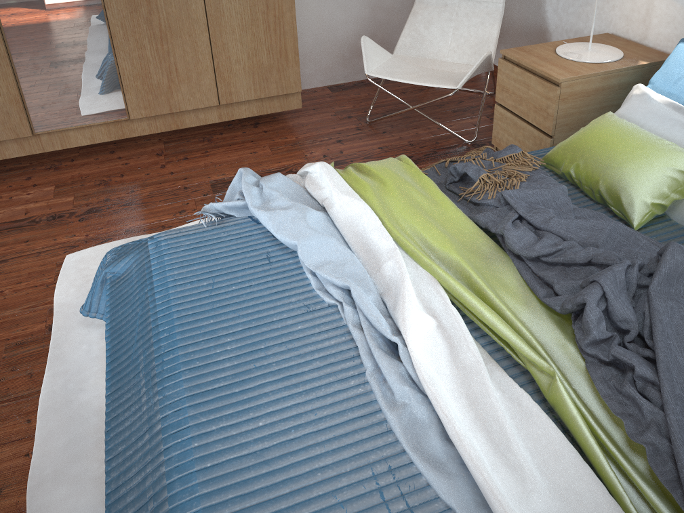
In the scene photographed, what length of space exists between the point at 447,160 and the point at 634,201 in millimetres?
662

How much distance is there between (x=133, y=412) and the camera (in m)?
1.44

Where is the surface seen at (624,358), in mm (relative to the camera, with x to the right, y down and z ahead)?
(559, 198, 1228)

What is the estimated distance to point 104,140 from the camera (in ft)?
9.46

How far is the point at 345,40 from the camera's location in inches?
141

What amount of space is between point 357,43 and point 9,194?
7.03 ft

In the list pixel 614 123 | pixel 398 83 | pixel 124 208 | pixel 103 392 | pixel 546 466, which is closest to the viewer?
pixel 546 466

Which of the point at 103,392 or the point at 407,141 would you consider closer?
the point at 103,392

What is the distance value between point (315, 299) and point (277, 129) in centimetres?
180

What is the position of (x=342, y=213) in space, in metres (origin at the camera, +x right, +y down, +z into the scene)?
(0.00, -0.13, 1.82)

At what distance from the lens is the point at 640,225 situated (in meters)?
1.78

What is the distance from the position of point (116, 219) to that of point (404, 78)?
1513mm

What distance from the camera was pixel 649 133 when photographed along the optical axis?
6.22 ft

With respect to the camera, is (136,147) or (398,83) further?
(398,83)

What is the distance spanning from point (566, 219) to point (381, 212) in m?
0.52

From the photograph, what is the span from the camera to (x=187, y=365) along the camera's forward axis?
1.46 metres

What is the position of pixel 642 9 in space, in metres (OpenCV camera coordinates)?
(1.37, -1.11, 2.54)

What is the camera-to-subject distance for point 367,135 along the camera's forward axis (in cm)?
310

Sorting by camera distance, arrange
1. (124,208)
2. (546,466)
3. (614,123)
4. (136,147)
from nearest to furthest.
(546,466) → (614,123) → (124,208) → (136,147)

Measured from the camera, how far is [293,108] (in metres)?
3.12

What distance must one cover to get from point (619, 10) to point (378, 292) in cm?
204

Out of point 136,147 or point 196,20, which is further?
point 136,147

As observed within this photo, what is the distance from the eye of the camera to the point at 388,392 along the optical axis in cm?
136
